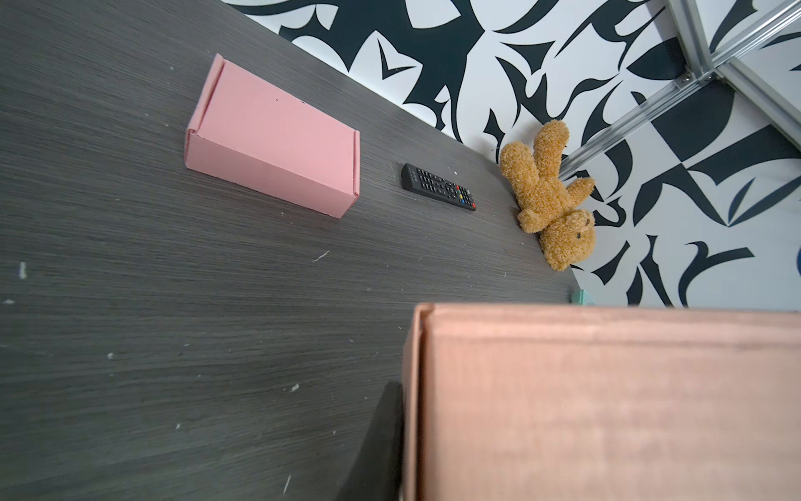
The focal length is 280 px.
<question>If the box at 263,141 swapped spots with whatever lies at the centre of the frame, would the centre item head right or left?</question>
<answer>left</answer>
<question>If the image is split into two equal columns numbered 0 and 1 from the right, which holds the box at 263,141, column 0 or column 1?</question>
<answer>column 1</answer>
